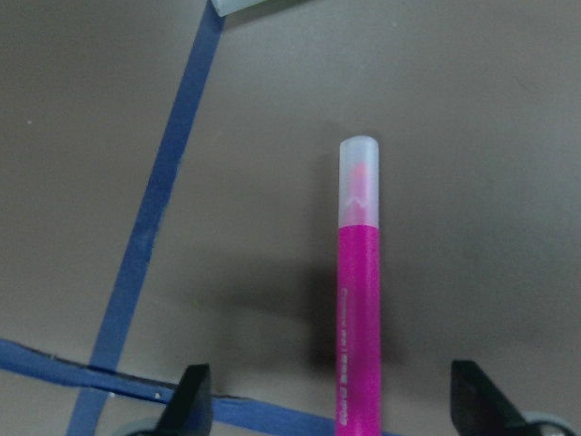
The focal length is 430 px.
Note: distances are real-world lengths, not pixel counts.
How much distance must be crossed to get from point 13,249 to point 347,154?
13.3 cm

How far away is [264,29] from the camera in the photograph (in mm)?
191

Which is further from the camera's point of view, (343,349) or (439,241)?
(439,241)

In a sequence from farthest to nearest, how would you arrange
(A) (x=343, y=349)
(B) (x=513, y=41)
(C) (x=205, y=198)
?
(B) (x=513, y=41) > (C) (x=205, y=198) > (A) (x=343, y=349)

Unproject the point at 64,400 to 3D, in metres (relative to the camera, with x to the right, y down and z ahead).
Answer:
(-0.080, 0.065, 0.154)

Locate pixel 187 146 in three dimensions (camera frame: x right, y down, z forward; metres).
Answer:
(-0.042, -0.029, 0.178)

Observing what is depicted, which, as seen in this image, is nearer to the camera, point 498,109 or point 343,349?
point 343,349

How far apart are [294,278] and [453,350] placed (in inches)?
2.61

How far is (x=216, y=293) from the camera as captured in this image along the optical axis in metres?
0.17

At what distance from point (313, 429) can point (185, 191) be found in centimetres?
10.2

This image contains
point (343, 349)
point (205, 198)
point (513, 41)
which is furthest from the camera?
point (513, 41)

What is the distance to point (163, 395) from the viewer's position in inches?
6.15

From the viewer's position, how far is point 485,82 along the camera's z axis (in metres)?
0.19

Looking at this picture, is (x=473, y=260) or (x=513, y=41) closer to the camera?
(x=473, y=260)

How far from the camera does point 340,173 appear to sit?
0.564 ft

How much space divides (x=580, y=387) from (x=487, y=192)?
0.08m

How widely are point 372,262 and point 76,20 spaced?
6.39 inches

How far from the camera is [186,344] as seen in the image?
0.16 m

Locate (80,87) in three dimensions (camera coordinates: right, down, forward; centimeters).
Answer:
(-8.7, -5.4, 18.1)

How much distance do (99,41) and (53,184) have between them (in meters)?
0.07

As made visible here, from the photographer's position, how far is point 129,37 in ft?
0.62

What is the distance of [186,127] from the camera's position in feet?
0.59

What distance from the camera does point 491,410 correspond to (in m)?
0.12
